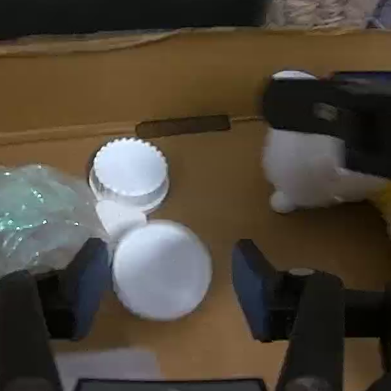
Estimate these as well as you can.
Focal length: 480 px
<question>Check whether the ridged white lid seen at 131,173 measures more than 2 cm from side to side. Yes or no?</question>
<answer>yes</answer>
